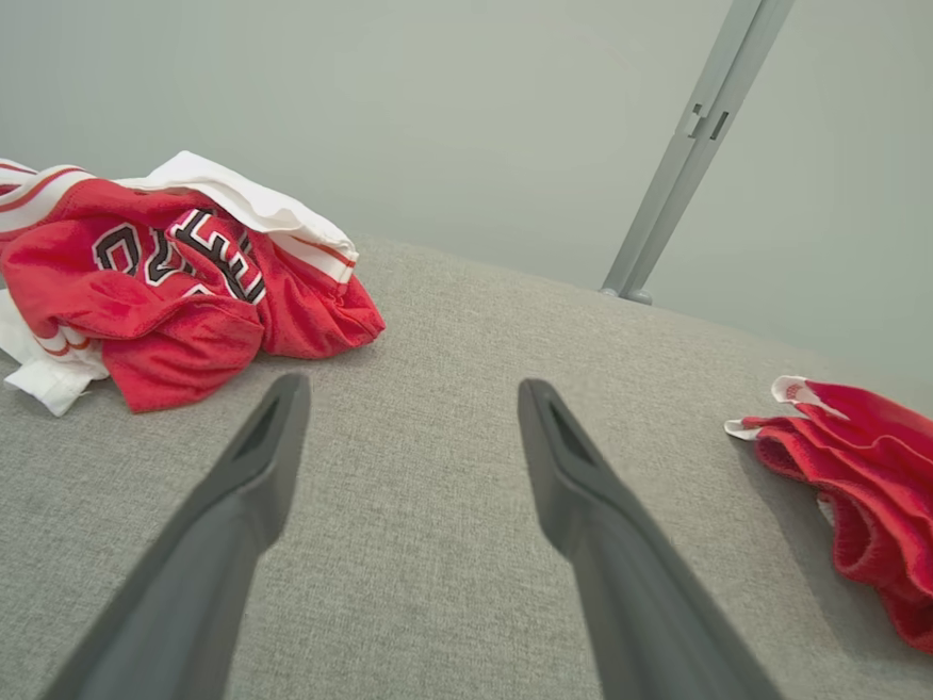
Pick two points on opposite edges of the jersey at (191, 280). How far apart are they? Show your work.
Physical size ≈ 15.5 cm
Endpoints: (7, 285), (356, 277)
Size in pixels = √((356 − 7)² + (285 − 277)²) = 349 px
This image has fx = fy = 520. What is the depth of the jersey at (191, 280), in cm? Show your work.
Depth = focal length × physical size ÷ size in pixels = 520 × 15.5 ÷ 349 = 23.1 cm
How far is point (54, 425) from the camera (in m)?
0.217
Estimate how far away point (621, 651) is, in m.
0.060
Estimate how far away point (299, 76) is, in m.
0.633
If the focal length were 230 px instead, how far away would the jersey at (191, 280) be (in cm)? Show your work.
Depth = focal length × physical size ÷ size in pixels = 230 × 15.5 ÷ 349 = 10.2 cm
